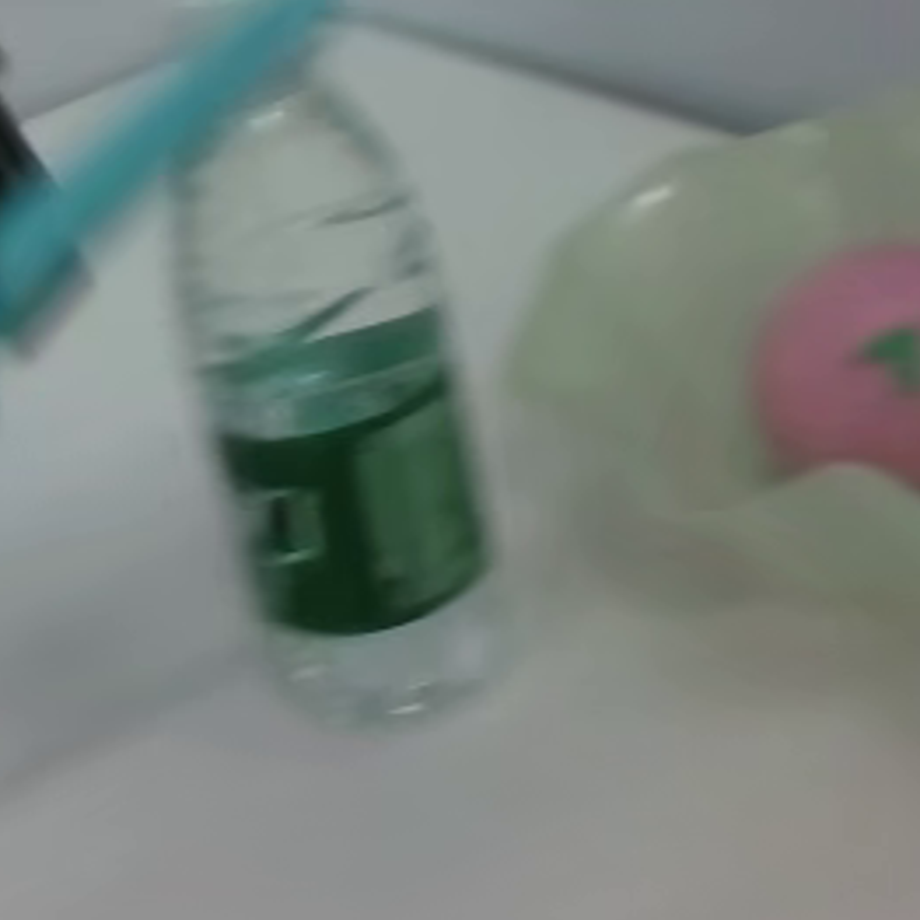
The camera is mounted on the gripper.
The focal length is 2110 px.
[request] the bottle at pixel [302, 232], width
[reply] approximately 54 millimetres
